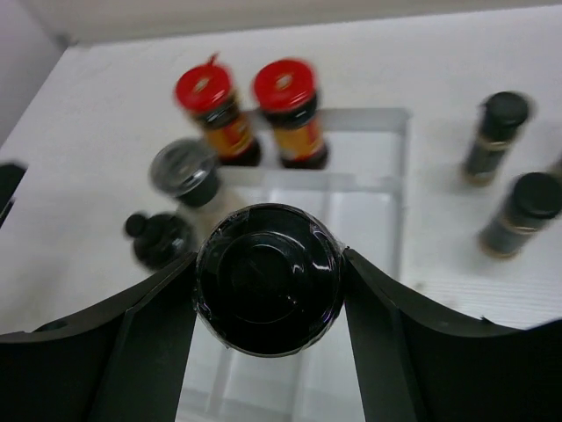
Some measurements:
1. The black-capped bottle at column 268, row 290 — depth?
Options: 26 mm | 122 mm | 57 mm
122 mm
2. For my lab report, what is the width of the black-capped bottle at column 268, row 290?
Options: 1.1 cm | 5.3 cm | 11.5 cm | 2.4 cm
5.3 cm
